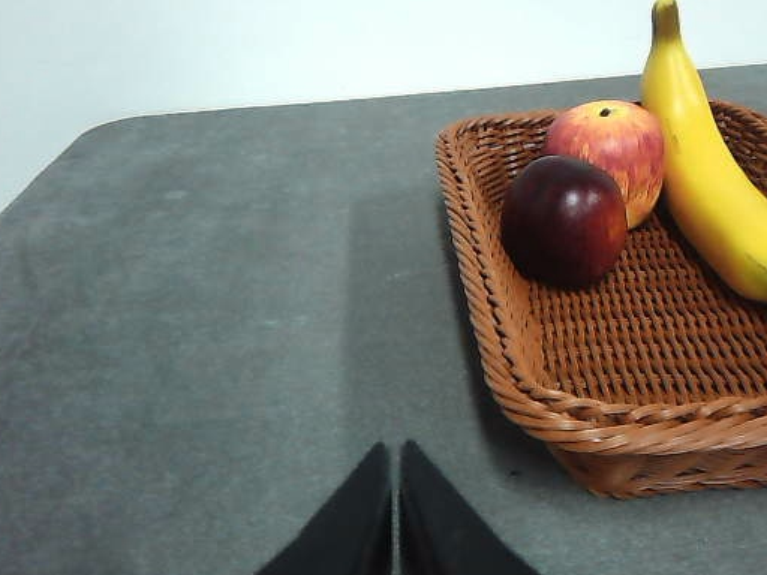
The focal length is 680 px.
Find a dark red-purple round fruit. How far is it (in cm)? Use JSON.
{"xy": [562, 211], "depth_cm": 32.8}
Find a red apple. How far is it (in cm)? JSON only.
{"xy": [613, 134], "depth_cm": 36.5}
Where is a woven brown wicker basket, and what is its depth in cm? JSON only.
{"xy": [656, 381], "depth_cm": 29.5}
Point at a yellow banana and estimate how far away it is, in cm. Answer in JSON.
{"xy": [755, 249], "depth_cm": 31.4}
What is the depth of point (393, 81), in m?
0.69
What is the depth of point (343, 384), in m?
0.32
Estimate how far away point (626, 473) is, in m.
0.23
